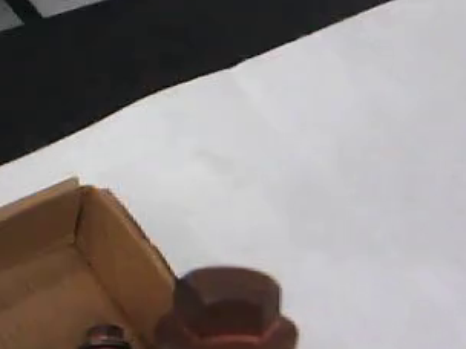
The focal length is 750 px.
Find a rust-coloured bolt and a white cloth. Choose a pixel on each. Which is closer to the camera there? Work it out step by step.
Rust-coloured bolt: at (224, 317), depth ~ 10.2 cm
White cloth: at (459, 172), depth ~ 42.2 cm
Depths: 10.2 < 42.2
Closer to the camera: rust-coloured bolt
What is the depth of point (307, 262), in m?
0.356
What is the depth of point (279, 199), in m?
0.370
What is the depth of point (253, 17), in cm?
43.3
